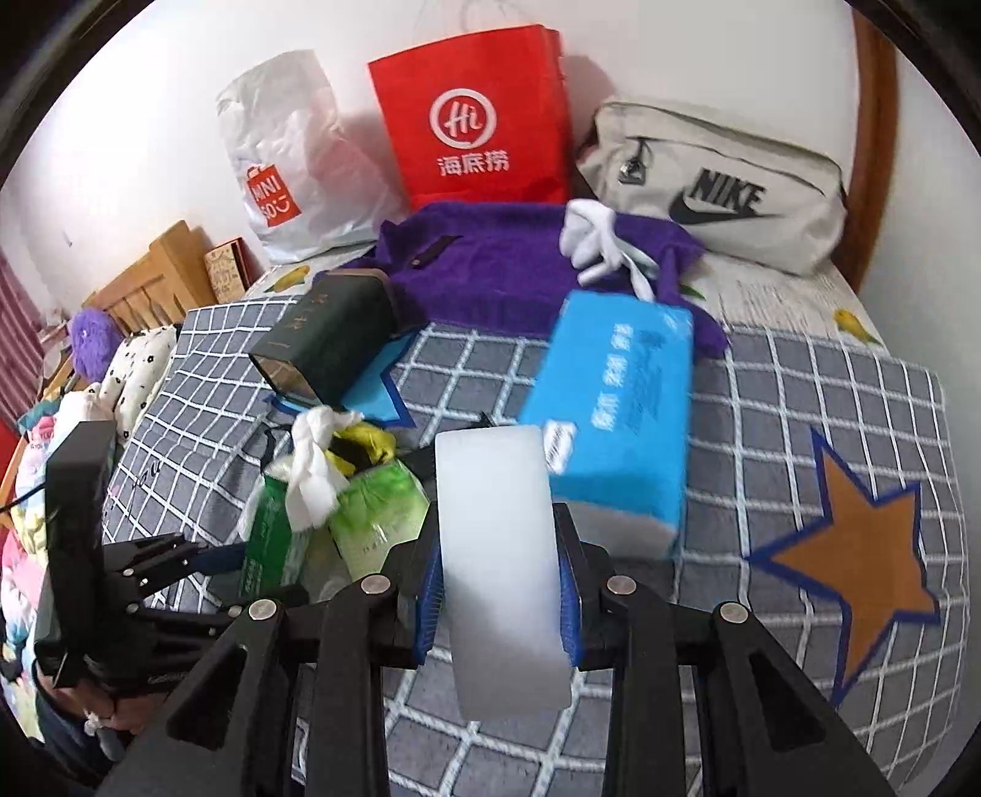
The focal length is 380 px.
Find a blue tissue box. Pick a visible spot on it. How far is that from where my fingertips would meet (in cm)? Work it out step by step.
Where the fingertips would meet: pixel (501, 521), depth: about 12.9 cm
Blue tissue box: pixel (614, 417), depth: about 17.5 cm
Ahead = object depth - fingertip depth = 17.5 - 12.9 = 4.6 cm
Right of the fingertips: about 5.4 cm
Down from the fingertips: about -3.6 cm
Distance = sqrt(ahead^2 + right^2 + down^2) = sqrt(4.6^2 + 5.4^2 + (-3.6)^2) = 8.0 cm
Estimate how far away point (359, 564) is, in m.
0.180
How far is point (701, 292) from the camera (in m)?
0.322
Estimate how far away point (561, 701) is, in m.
0.079
